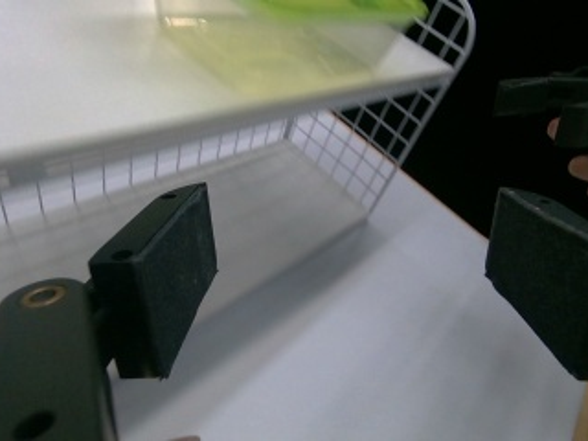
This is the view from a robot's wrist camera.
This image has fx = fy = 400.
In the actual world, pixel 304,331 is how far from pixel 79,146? ~244 mm.
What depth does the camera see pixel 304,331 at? ~359 mm.
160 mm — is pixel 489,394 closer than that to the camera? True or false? False.
